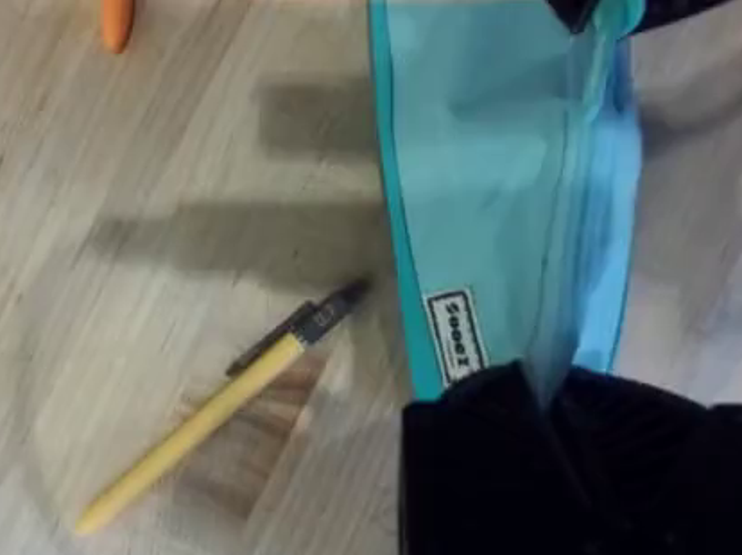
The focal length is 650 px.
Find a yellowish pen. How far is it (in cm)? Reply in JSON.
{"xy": [273, 355], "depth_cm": 25.4}
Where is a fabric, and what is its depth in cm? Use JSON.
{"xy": [472, 147], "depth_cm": 23.1}
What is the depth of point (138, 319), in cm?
25.7
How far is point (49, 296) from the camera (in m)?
0.25
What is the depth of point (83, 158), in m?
0.25
